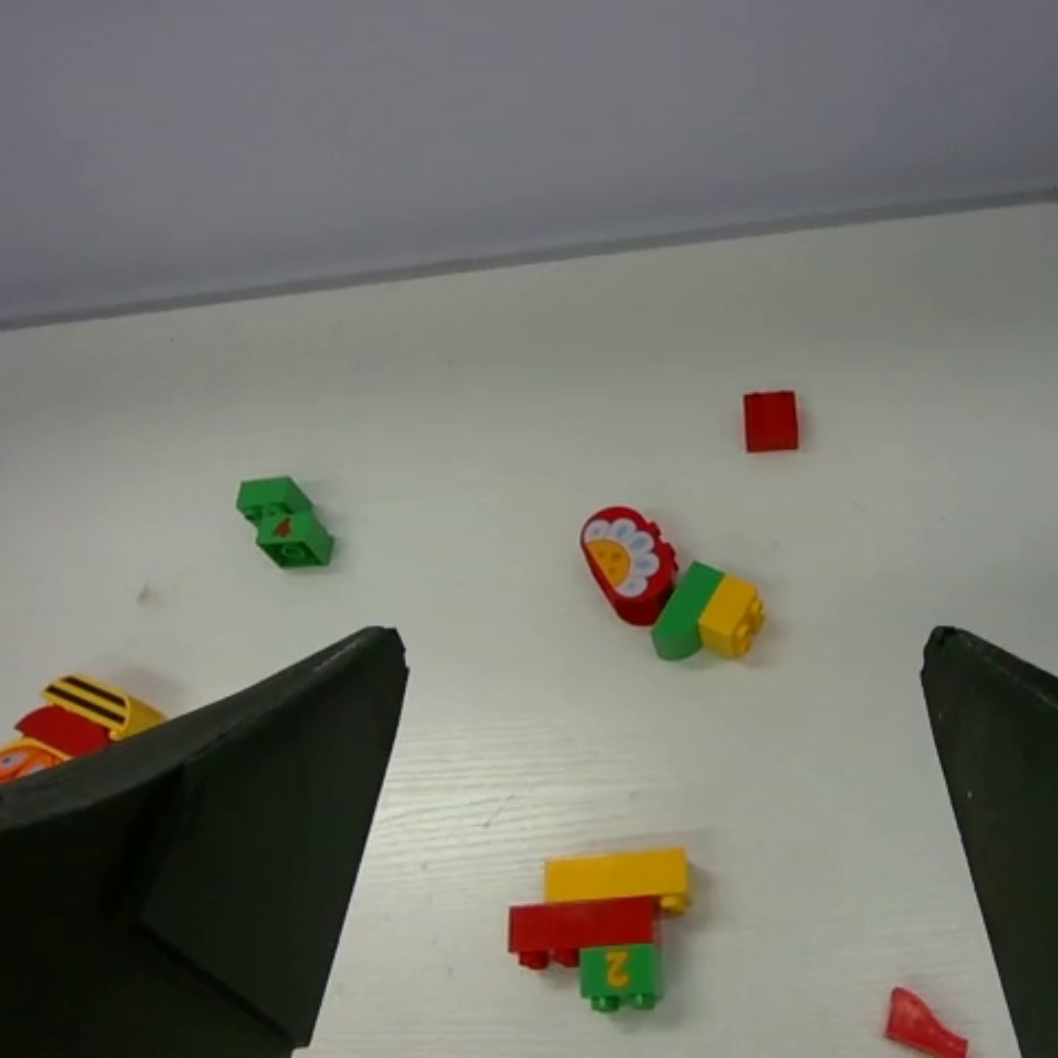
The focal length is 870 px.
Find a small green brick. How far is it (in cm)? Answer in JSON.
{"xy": [677, 627], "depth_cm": 44.3}
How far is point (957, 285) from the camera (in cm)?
58.1
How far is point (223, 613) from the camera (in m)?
0.518
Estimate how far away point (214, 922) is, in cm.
8.9
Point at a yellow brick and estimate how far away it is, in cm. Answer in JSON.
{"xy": [657, 871], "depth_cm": 38.0}
